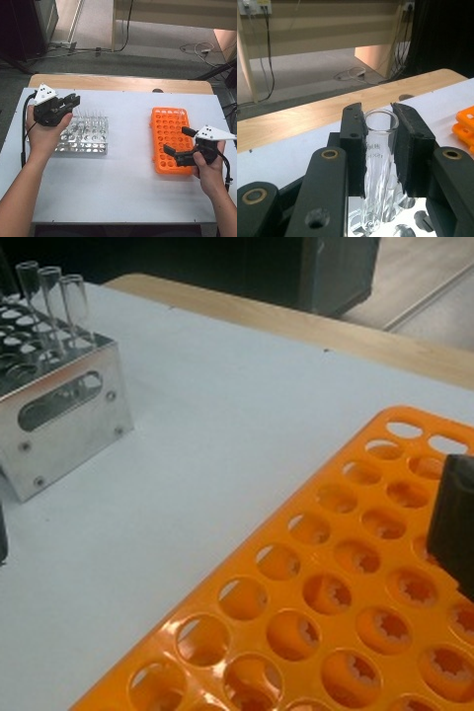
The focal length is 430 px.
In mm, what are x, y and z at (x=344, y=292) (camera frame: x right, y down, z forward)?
(435, -742, 1820)

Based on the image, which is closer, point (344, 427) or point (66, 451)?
point (66, 451)

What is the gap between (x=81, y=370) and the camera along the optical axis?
26.6cm

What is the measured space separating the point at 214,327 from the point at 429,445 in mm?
291

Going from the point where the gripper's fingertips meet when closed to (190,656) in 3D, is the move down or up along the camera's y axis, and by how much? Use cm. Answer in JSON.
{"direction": "down", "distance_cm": 5.9}

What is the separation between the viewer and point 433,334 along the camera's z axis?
1912 mm

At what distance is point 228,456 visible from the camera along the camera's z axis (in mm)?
300

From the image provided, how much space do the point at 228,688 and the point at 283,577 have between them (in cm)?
4.9

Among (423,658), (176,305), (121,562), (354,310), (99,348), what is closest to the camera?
(423,658)

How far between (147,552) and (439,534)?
0.18 metres

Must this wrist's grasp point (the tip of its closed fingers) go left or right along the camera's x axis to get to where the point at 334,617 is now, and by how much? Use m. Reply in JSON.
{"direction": "right", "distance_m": 0.040}

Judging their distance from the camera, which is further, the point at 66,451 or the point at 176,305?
the point at 176,305

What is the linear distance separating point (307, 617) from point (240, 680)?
0.03 metres

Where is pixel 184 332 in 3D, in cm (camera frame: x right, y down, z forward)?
(-5.5, -14.8, 44.5)

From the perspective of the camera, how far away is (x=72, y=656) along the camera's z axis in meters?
0.20

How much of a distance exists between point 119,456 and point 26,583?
0.362 ft

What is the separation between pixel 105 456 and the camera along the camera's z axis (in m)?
0.30

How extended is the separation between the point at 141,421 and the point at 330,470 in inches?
6.84

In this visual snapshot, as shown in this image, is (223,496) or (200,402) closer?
(223,496)

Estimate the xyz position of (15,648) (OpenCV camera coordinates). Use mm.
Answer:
(-109, 86, 198)

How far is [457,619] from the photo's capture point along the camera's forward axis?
0.16 meters

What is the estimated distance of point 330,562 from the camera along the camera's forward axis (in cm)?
17.7

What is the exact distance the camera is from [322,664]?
0.15 meters

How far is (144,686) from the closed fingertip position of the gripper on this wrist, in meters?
0.08

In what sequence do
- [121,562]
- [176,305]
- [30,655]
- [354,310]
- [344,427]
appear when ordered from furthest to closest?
[354,310] → [176,305] → [344,427] → [121,562] → [30,655]

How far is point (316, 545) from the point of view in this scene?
183 millimetres

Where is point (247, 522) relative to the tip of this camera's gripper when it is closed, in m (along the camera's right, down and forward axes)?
(0.011, 0.022, 0.144)
